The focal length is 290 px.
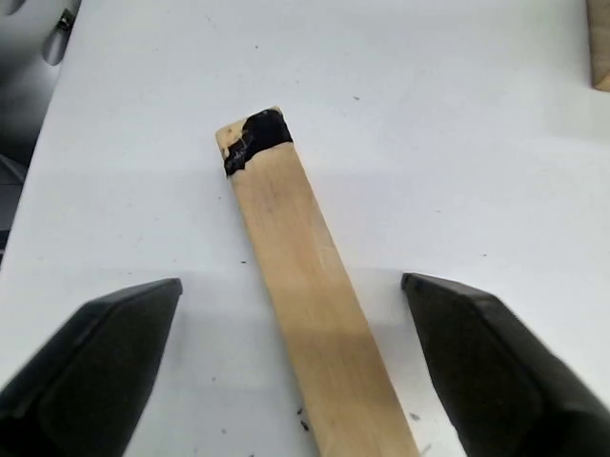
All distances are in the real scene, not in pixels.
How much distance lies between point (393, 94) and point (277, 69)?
0.171ft

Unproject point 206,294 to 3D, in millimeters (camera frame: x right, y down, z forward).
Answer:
(-35, 16, 108)

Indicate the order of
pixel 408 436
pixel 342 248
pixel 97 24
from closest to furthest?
pixel 408 436 < pixel 342 248 < pixel 97 24

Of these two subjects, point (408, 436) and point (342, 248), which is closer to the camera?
point (408, 436)

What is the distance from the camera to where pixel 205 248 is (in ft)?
0.37

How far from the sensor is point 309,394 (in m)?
0.08

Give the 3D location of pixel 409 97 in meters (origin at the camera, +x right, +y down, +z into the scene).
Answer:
(0.045, -0.064, 0.121)

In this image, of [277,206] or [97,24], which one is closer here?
[277,206]

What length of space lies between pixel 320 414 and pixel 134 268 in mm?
87

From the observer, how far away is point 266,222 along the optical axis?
98mm

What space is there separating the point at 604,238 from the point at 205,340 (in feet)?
0.48

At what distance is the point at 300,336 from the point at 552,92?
0.14m

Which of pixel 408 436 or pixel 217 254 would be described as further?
pixel 217 254

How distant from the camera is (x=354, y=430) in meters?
0.08

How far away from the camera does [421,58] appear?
0.12 metres

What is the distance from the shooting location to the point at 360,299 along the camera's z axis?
0.10 m

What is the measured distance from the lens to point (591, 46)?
119 millimetres

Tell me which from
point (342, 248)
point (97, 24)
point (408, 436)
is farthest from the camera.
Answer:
point (97, 24)

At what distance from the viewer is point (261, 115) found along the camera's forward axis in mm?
108

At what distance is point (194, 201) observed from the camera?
0.385 ft

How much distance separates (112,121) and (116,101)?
0.037ft

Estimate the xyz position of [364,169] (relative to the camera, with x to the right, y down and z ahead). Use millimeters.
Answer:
(25, -32, 115)

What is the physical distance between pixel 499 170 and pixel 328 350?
0.310 feet
